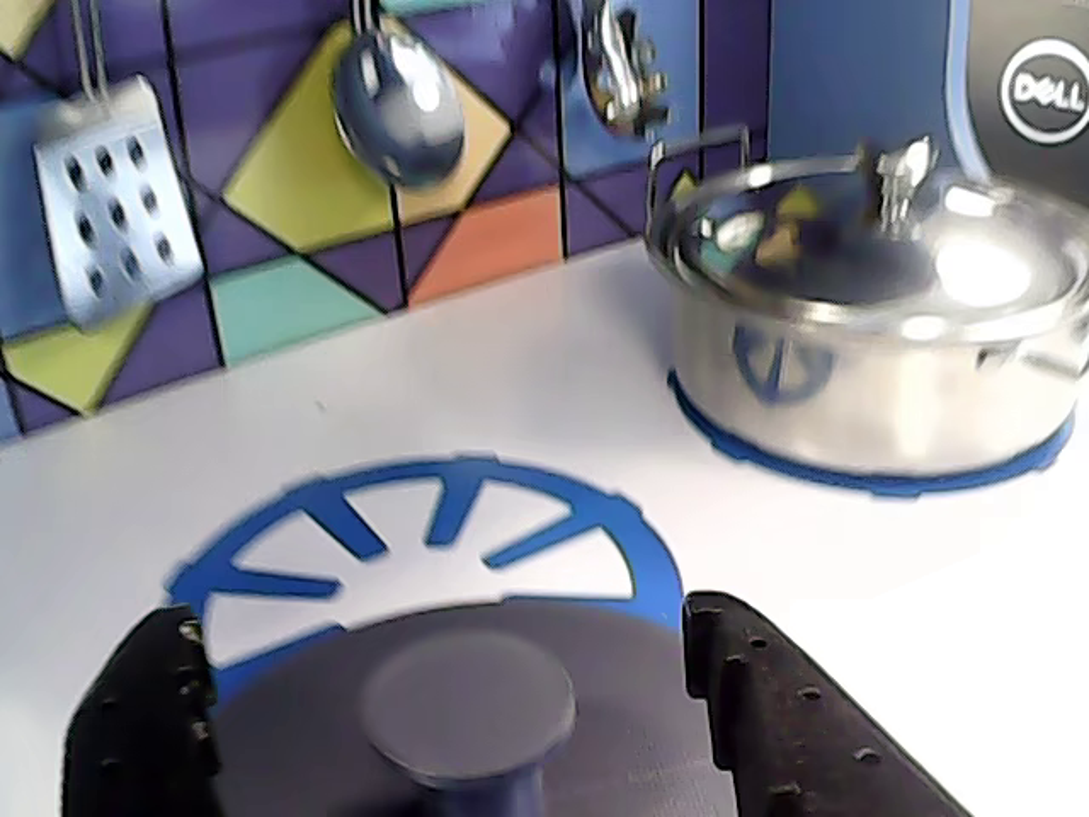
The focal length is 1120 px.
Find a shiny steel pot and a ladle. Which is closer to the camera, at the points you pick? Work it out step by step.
Shiny steel pot: at (877, 325), depth ≈ 21.8 cm
Ladle: at (400, 111), depth ≈ 27.1 cm
Compare the depths: 21.8 < 27.1
Closer: shiny steel pot
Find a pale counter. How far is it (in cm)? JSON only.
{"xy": [511, 373], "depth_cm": 29.1}
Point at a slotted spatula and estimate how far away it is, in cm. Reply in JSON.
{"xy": [102, 194], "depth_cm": 25.3}
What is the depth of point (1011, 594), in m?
0.200
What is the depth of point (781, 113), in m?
0.375
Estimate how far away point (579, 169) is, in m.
0.343
